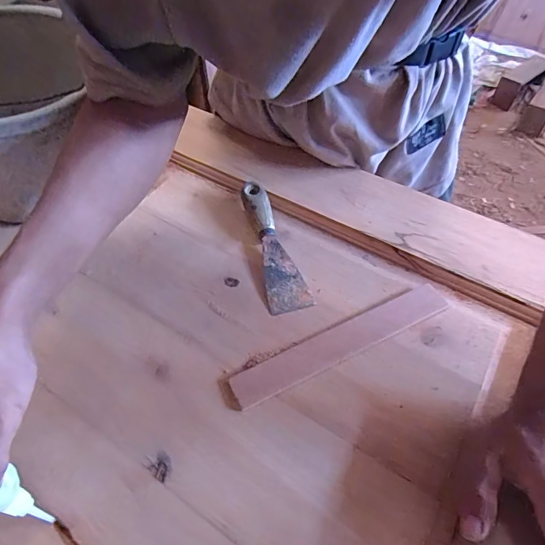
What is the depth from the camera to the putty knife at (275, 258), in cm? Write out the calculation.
Edges: (256, 183), (289, 313)
Physical size parallel to the image plane ≈ 15.2 cm
Size in pixels = √((289 − 256)² + (313 − 183)²) = 134 px
Focal length ≈ 400 px
Depth = focal length × physical size ÷ size in pixels = 400 × 15.2 ÷ 134 = 45.4 cm
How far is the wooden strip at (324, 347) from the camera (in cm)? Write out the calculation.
Edges: (233, 396), (440, 293)
Physical size parallel to the image plane ≈ 22.5 cm
Size in pixels = √((440 − 233)² + (396 − 293)²) = 231 px
Depth = focal length × physical size ÷ size in pixels = 400 × 22.5 ÷ 231 = 39.0 cm
